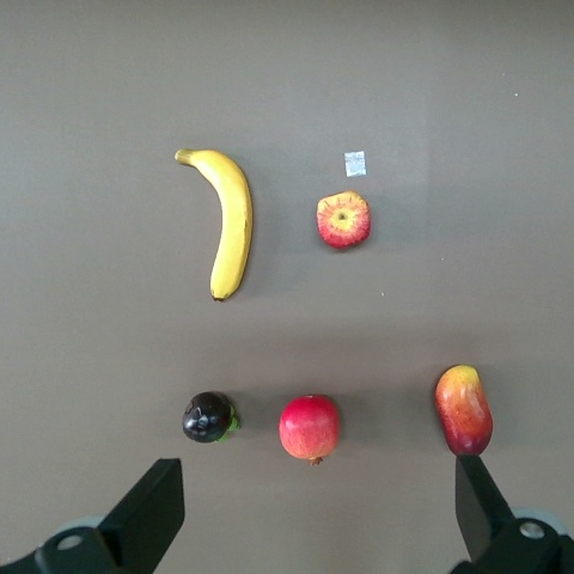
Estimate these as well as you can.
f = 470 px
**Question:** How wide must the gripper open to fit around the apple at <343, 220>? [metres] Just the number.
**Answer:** 0.06

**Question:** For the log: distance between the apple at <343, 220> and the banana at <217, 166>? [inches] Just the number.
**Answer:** 7

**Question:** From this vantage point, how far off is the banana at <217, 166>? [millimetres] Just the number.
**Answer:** 556

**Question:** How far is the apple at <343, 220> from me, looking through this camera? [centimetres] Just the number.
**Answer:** 54

